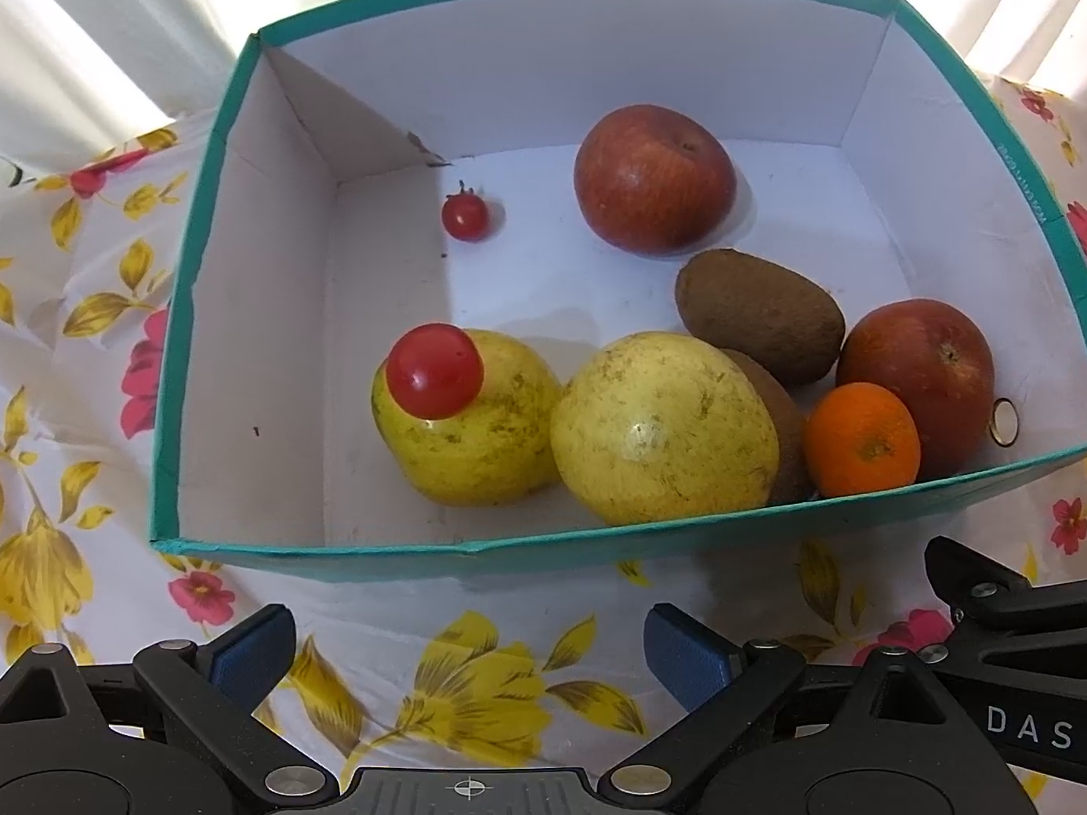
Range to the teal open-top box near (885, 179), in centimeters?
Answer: 20.7 cm
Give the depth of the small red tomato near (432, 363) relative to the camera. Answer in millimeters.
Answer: 155 mm
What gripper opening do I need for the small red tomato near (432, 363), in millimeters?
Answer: 27 mm
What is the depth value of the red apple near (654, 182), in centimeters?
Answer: 19.1 cm
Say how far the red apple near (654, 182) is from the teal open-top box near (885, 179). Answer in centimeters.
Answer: 14.3 cm
